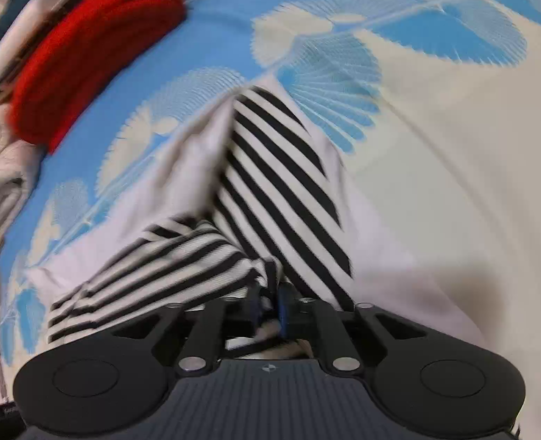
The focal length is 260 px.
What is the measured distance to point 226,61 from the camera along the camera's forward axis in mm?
322

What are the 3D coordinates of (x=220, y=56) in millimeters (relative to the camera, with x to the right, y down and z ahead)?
(-76, -249, 336)

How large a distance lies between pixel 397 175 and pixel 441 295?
0.090 meters

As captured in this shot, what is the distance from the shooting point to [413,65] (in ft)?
0.658

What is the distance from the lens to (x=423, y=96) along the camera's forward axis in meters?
0.185

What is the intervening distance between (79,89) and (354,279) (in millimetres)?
756

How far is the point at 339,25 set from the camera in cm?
26.3

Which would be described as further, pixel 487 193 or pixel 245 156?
pixel 245 156

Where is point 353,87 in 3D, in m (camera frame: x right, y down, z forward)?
(0.079, -0.126, 0.217)

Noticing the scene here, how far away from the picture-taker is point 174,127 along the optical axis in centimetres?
30.9

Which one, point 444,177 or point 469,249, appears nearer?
point 469,249

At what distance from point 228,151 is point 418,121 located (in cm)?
16.3

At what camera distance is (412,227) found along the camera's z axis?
158 millimetres

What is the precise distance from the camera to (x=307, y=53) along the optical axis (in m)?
0.259

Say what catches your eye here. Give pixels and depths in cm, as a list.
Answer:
- striped garment (272, 188): 19.3 cm

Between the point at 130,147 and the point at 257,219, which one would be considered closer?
the point at 257,219

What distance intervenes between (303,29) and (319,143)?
21.8 centimetres

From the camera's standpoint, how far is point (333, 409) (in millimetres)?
41
